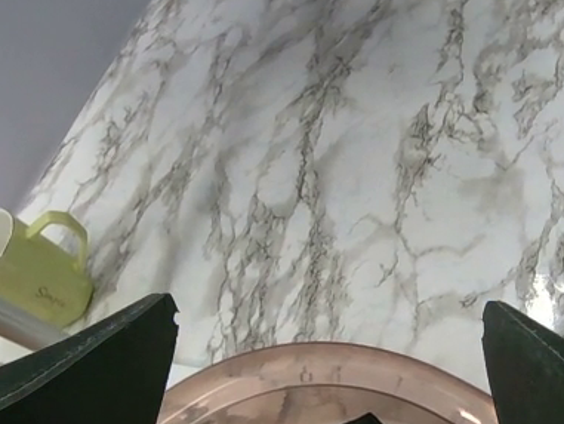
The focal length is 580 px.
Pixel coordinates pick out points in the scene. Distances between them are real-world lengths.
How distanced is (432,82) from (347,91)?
90mm

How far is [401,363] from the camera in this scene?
0.285 meters

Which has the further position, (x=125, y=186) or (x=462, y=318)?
(x=125, y=186)

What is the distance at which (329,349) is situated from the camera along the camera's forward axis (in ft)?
1.015

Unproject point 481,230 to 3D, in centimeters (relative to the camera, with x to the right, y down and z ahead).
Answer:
(15.4, 1.4, 43.2)

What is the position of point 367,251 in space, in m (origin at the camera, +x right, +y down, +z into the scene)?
(0.071, 0.033, 0.473)

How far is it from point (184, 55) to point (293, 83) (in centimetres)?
20.4

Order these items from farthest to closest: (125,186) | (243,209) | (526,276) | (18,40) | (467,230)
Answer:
(18,40) > (125,186) > (243,209) > (467,230) > (526,276)

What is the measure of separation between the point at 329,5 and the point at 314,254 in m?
0.336

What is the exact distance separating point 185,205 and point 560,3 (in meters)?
0.411

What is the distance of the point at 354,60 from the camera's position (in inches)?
24.04

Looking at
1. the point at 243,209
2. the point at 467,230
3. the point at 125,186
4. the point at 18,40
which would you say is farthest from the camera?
the point at 18,40

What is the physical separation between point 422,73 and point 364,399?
13.62 inches

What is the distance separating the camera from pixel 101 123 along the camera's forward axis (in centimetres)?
78.0

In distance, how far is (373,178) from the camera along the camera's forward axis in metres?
0.512

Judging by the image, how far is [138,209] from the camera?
2.120ft

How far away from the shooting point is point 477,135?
0.482m

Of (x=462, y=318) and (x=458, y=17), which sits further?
(x=458, y=17)

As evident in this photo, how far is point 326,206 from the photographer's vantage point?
52.0 cm

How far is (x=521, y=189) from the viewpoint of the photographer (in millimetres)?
434

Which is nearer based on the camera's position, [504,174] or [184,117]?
[504,174]

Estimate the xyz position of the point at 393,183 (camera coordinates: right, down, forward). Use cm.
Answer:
(9.7, -2.5, 49.8)

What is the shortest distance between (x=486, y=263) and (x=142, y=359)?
0.334 m
